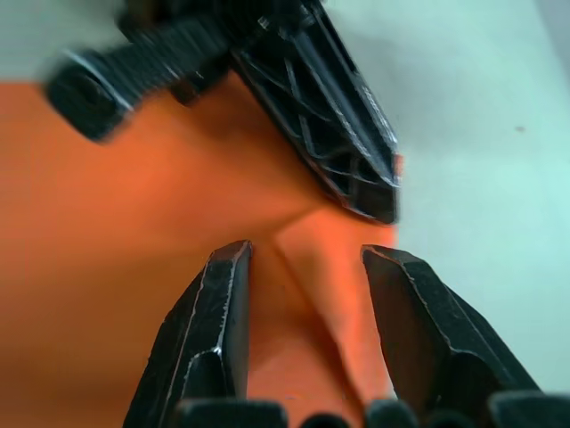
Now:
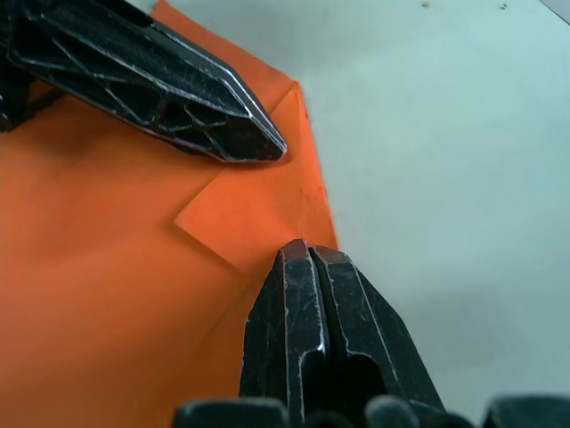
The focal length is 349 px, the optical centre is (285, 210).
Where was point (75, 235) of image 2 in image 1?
[168, 225]
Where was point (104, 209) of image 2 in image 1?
[202, 209]
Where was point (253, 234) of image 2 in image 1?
[327, 291]
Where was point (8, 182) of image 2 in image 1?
[121, 144]
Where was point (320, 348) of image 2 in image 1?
on the gripper
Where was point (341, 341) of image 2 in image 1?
on the gripper
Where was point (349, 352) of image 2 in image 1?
on the gripper
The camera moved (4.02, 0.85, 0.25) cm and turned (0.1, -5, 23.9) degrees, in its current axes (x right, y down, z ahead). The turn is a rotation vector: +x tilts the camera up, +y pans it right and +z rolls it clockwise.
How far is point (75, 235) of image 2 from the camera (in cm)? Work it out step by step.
In image 1: (168, 225)
Lens distortion: small
With the camera's turn undone = (168, 225) rotated by (-0.1, 5, -23.9) degrees = (216, 264)
Parallax in x = 216 - 75 = 141 px
Pixels from centre = 216 - 285 = -69 px
Depth = (focal length * move right - pixels from centre * move ahead) / parallax = (349 * 4.02 - (-69) * 0.25) / 141 = (1402.98 - (-17.25)) / 141 = 1420.23 / 141 = 10.1 cm
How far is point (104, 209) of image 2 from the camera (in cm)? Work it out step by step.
In image 1: (202, 209)
Lens distortion: small
With the camera's turn undone = (202, 209) rotated by (-0.1, 5, -23.9) degrees = (239, 237)
Parallax in x = 239 - 104 = 135 px
Pixels from centre = 239 - 285 = -46 px
Depth = (focal length * move right - pixels from centre * move ahead) / parallax = (349 * 4.02 - (-46) * 0.25) / 135 = (1402.98 - (-11.5)) / 135 = 1414.48 / 135 = 10.5 cm
